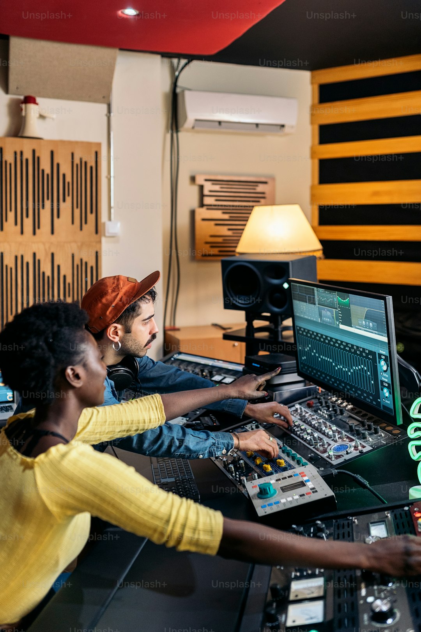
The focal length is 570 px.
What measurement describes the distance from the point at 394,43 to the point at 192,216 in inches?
72.1

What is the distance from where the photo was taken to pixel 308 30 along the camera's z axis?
3562 millimetres

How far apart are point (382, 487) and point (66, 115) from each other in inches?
122

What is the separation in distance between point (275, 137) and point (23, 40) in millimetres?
2037

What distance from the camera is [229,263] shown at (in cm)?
272

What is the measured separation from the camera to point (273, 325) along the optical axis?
8.68 feet

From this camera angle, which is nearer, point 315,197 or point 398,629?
point 398,629

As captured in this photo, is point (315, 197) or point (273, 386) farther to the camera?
point (315, 197)

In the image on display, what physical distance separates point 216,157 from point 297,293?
8.69ft

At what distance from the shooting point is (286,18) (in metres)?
3.34

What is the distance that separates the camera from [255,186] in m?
4.47

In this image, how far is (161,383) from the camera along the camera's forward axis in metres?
2.29

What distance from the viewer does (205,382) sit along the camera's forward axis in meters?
2.23

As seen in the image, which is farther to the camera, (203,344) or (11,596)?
(203,344)

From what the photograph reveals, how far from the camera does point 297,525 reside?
1.25 metres

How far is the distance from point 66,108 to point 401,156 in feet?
7.91

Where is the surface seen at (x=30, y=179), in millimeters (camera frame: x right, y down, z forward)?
(-1092, -829, 3459)

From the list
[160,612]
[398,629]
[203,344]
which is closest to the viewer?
[398,629]

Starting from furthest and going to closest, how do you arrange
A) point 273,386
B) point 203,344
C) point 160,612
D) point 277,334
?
point 203,344 → point 277,334 → point 273,386 → point 160,612

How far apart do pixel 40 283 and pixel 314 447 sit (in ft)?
7.87

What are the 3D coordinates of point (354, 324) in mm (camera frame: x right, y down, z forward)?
(423, 25, 1672)

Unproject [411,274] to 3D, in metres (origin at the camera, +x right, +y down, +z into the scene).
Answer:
(1.48, -0.30, 4.18)

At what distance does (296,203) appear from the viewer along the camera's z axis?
462 cm
